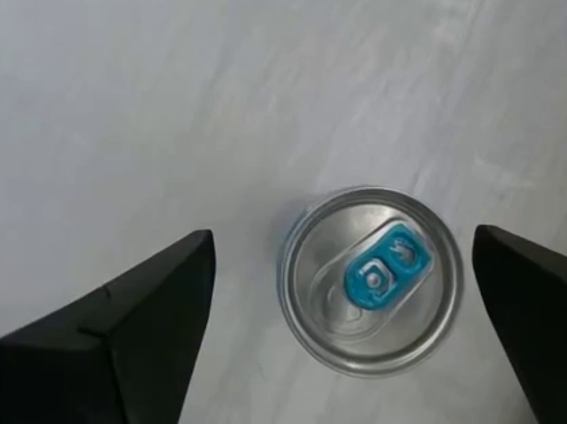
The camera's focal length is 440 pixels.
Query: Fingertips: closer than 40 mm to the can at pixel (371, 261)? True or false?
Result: true
